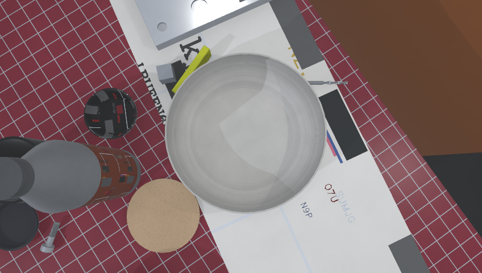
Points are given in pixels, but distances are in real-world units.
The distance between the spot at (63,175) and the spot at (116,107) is 0.19 meters.
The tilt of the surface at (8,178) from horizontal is 0°.
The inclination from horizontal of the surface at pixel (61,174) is 64°.
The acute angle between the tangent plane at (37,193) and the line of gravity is 26°.
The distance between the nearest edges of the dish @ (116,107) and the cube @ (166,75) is 0.04 meters.
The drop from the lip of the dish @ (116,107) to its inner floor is 0.02 meters.
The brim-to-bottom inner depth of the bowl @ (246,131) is 0.05 meters.
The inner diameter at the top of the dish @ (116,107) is 0.07 meters.
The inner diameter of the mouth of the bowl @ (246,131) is 0.19 meters.
